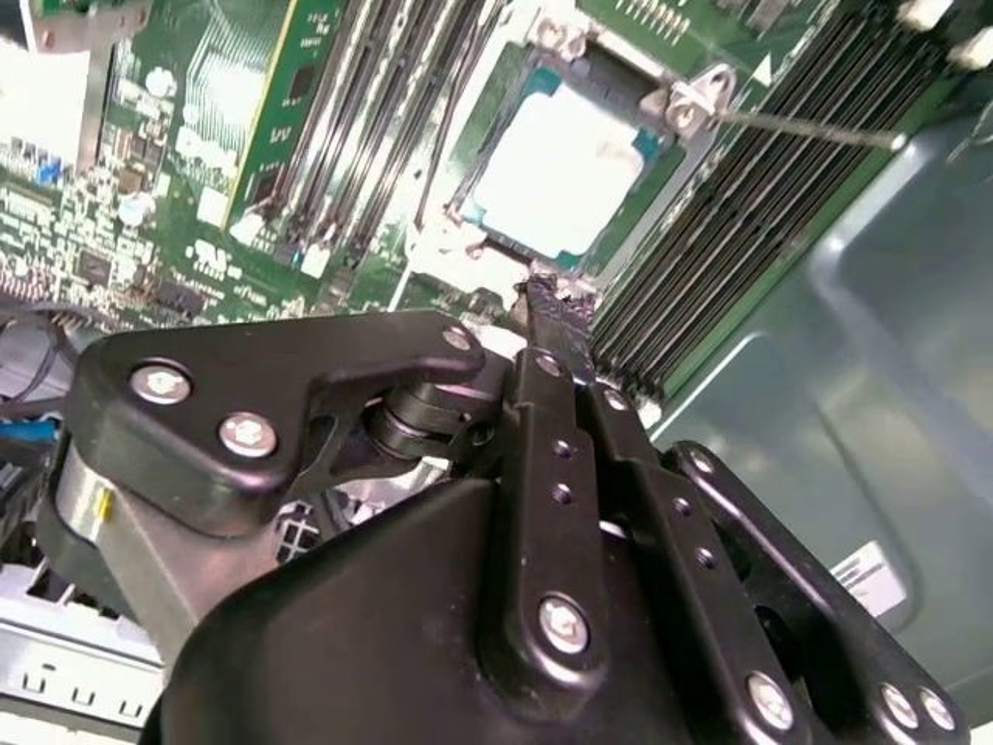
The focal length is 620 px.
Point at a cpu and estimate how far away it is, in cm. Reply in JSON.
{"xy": [567, 173], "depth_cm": 19.3}
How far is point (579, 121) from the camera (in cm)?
18.4
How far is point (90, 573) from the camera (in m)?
0.08
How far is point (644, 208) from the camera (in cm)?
20.5
